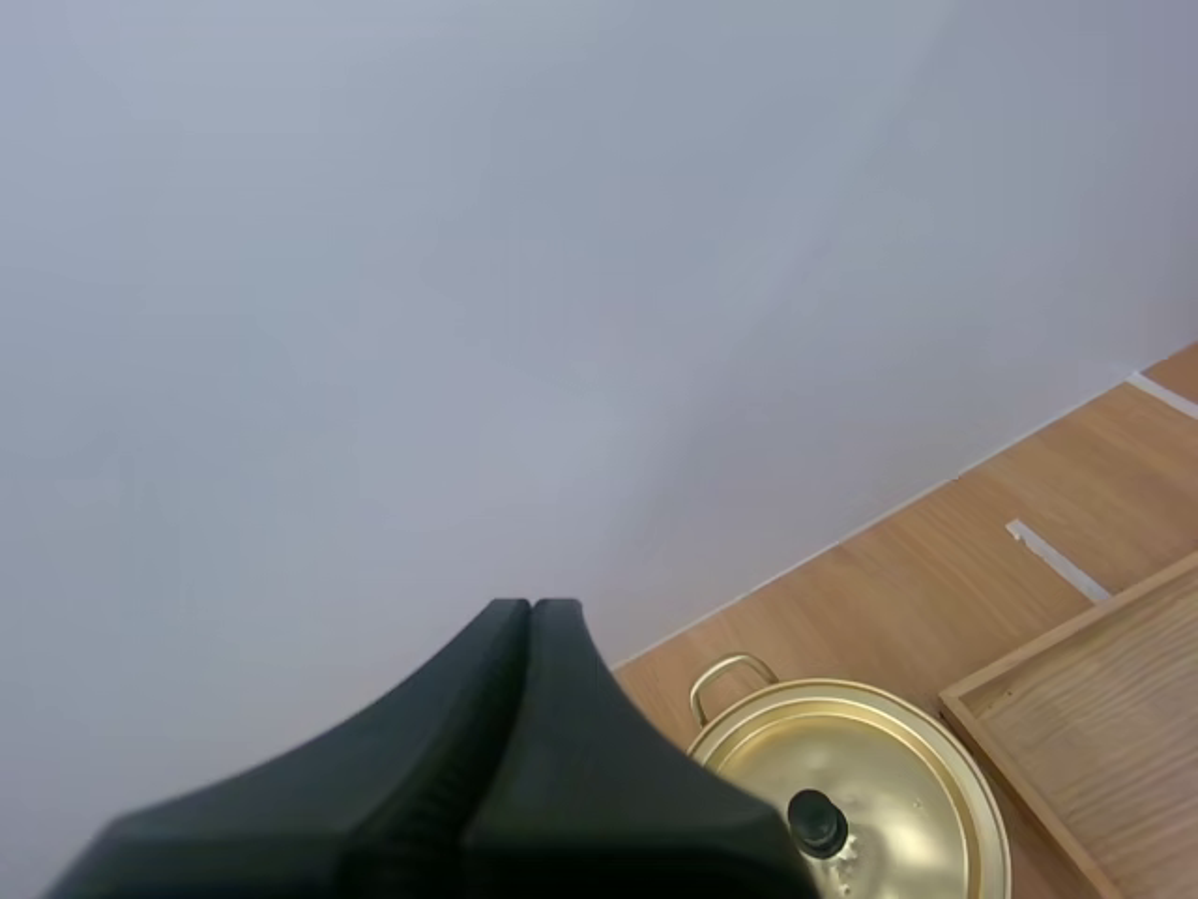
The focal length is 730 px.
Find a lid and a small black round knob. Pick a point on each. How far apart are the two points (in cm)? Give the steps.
Lid: pixel (888, 806), depth ≈ 36.4 cm
Small black round knob: pixel (817, 823), depth ≈ 34.5 cm
Gap in the image plane ≈ 4.1 cm
Depth gap = 36.4 − 34.5 = 1.9 cm
Distance = √(gap in the image plane² + depth gap²) = √(4.1² + 1.9²) = 4.5 cm
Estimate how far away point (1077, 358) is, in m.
0.54
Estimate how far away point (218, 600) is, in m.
0.41
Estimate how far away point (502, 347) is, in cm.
38.5
